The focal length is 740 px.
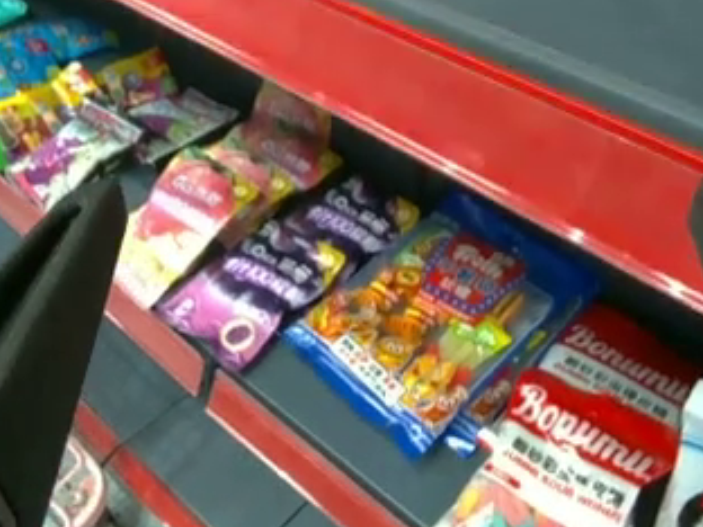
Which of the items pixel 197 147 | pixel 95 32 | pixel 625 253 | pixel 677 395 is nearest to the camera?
pixel 625 253

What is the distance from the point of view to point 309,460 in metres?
0.608

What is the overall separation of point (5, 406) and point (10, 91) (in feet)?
3.149

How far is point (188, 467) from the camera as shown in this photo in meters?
1.035

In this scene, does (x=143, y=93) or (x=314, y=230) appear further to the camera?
(x=143, y=93)

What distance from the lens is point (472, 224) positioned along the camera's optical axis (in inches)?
28.46

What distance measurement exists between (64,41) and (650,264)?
38.56 inches

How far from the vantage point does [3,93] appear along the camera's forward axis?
3.036 feet

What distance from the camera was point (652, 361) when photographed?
639 millimetres

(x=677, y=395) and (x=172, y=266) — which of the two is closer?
(x=677, y=395)

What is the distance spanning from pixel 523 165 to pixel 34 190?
70.2cm

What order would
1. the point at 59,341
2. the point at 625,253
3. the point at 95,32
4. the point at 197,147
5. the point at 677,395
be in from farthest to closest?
1. the point at 95,32
2. the point at 197,147
3. the point at 677,395
4. the point at 625,253
5. the point at 59,341

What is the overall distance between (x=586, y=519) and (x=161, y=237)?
1.513 ft

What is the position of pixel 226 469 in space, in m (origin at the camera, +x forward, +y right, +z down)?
(1.028, -0.169, 0.279)

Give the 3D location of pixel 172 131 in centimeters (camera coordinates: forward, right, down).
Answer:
(88.2, -21.2, -15.7)

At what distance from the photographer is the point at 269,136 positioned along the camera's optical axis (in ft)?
2.803

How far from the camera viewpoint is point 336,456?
604mm

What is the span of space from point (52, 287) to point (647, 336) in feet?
2.097

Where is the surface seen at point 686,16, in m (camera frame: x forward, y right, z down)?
(0.250, 0.114, -0.084)

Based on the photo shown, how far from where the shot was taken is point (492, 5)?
0.828 feet

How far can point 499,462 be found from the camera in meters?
0.557

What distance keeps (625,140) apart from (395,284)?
468mm

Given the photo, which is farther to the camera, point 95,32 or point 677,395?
point 95,32
